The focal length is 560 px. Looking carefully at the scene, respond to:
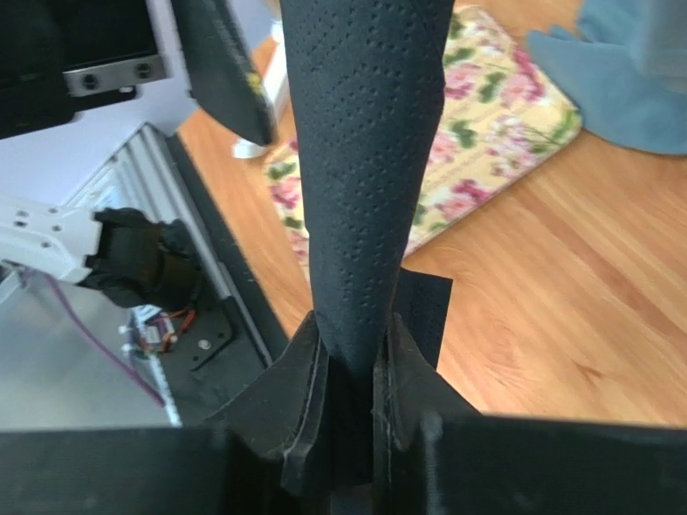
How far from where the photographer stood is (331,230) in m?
0.097

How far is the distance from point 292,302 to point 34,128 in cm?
41.2

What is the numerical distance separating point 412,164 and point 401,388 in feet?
0.118

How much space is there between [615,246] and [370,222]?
415 mm

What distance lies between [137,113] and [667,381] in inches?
30.23

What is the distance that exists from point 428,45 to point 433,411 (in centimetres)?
5.2

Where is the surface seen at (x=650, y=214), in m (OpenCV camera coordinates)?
(0.246, -0.035, 0.444)

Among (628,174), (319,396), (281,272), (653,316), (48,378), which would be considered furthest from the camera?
(48,378)

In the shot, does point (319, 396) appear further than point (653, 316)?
No

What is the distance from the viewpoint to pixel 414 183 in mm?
93

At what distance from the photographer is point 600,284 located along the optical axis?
446 mm

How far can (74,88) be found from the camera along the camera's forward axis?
0.203 meters

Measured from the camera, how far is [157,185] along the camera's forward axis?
780 mm

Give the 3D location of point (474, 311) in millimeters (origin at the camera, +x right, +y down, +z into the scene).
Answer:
(115, 47, 492)

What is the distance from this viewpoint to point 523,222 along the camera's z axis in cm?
49.6

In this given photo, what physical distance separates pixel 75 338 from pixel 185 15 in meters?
0.689

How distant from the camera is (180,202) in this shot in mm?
744

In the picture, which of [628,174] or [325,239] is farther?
[628,174]

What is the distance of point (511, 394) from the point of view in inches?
17.82

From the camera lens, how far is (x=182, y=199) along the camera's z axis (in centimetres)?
74.1

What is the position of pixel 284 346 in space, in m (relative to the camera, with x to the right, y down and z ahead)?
(-0.061, 0.092, 0.585)

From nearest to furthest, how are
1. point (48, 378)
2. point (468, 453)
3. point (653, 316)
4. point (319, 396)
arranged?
1. point (468, 453)
2. point (319, 396)
3. point (653, 316)
4. point (48, 378)

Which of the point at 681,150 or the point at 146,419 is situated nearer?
the point at 681,150
